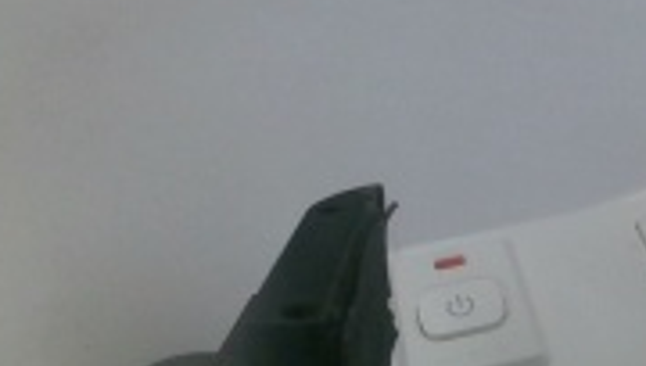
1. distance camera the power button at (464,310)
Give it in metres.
0.157 metres
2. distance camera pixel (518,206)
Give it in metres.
0.215 metres
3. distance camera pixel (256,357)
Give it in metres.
0.077 metres
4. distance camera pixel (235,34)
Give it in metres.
0.334 metres
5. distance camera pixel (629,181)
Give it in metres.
0.212 metres
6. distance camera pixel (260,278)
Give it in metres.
0.218 metres
